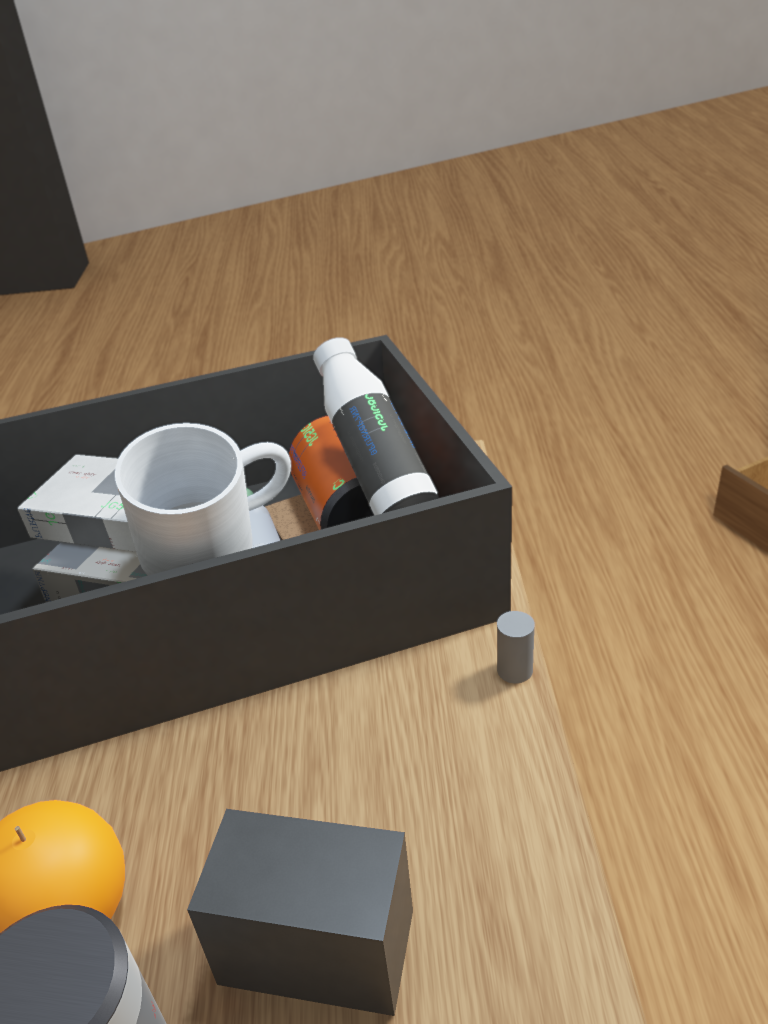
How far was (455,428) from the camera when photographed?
645mm

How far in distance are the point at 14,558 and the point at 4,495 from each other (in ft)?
0.183

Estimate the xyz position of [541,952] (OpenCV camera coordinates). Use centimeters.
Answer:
(8.2, 22.9, 45.3)

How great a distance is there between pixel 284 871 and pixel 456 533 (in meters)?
0.250

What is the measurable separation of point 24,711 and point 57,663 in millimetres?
43

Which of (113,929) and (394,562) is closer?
(113,929)

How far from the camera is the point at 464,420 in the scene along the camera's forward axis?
6.782 feet

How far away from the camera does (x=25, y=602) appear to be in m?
0.705

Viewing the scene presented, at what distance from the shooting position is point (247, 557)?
542 millimetres

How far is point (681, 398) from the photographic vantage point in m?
2.071

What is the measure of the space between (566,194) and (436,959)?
10.813ft

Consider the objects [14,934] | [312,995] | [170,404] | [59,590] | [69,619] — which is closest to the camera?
[14,934]

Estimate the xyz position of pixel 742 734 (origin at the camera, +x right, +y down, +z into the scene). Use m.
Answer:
(0.531, 0.329, 1.292)

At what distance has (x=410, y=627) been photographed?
0.624 metres

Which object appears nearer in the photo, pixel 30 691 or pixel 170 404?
pixel 30 691

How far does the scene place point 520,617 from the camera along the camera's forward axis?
0.588m

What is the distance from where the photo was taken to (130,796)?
1.807 feet

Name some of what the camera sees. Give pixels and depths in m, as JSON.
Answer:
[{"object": "mug", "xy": [191, 481], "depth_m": 0.608}, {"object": "cylinder", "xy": [515, 646], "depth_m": 0.579}]
